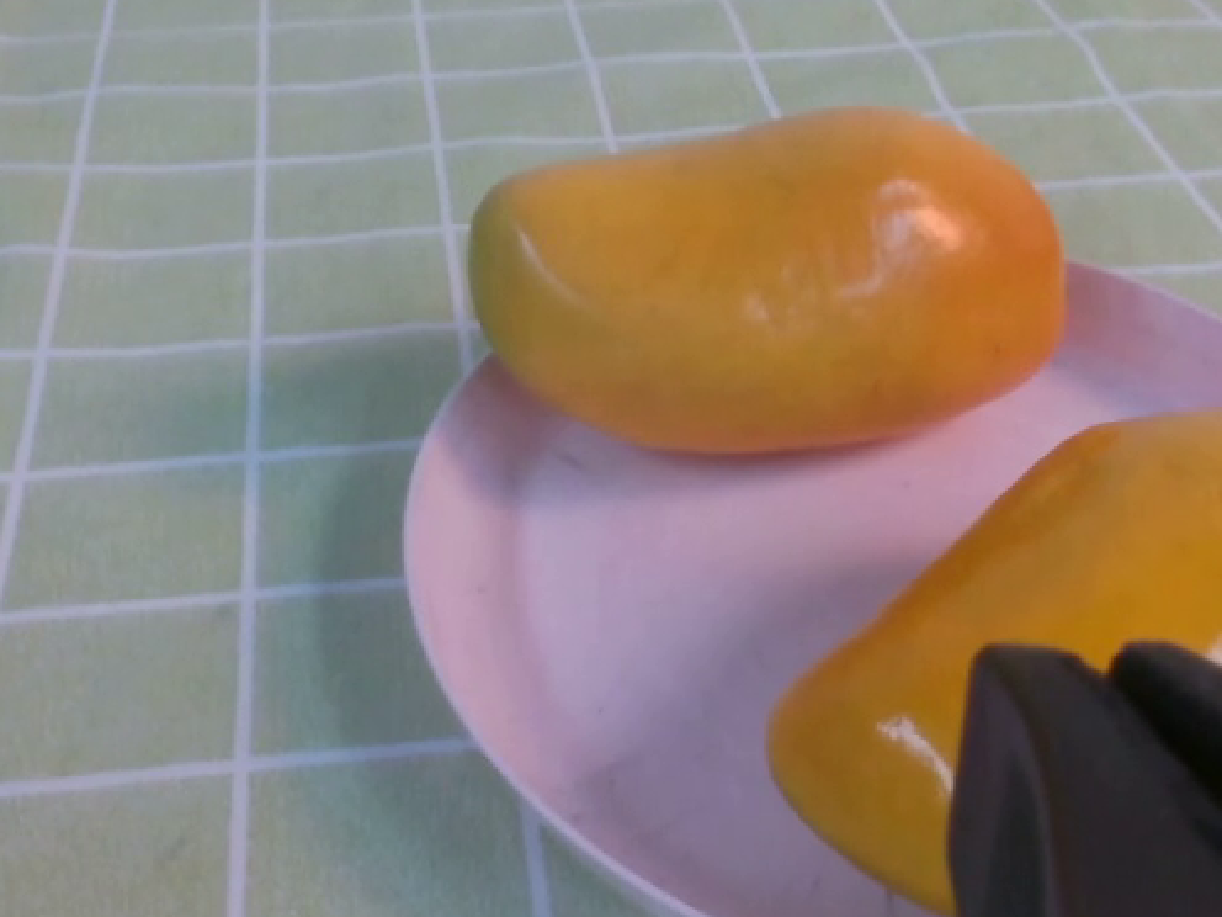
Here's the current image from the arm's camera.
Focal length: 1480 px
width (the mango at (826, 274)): 0.063 metres.
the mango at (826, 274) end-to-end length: 0.110 metres.
